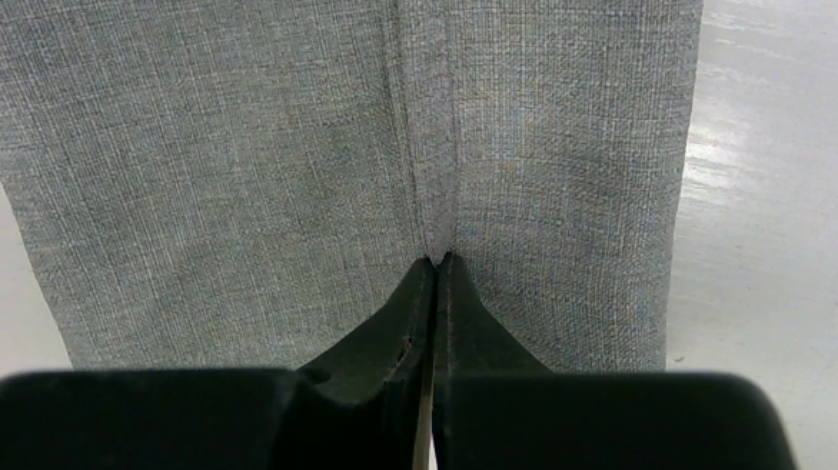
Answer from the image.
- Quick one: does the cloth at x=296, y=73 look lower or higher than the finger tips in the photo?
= Higher
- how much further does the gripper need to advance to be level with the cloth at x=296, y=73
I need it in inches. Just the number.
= 1.3
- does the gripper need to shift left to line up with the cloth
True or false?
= True
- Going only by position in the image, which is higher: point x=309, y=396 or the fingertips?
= The fingertips
